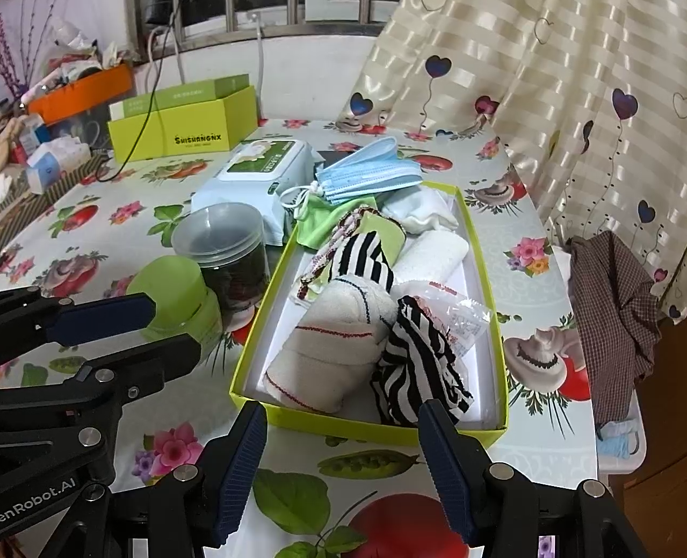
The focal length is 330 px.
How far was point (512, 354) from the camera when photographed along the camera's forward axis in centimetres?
22.2

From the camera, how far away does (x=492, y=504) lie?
0.061 m

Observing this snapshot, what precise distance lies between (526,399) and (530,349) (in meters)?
0.046

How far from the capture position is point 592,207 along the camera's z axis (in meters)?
0.569

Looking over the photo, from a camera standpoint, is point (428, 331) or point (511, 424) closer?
point (428, 331)

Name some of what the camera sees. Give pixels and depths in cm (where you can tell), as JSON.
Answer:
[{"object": "shallow lime-green box", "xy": [499, 385], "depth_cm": 17.6}, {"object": "green lidded cup", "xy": [174, 295], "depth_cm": 17.4}, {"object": "clear plastic jar", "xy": [223, 246]}, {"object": "green carton", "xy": [180, 123], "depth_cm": 47.8}, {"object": "checked cloth", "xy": [616, 311], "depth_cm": 41.4}]

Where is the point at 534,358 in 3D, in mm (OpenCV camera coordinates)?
(147, 57, 217)

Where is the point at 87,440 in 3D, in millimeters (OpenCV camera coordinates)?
(-68, 40, 60)

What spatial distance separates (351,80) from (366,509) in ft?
2.160

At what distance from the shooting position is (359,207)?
11.02 inches

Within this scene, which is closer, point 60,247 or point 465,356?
point 465,356

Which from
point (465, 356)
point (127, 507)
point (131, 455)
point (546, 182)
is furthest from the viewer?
point (546, 182)

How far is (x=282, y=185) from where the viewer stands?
281 mm

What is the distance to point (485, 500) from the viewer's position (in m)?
0.062

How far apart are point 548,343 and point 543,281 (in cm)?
6.8

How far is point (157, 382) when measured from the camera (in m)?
0.105

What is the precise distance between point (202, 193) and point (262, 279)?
0.355 ft

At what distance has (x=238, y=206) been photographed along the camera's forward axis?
9.72 inches
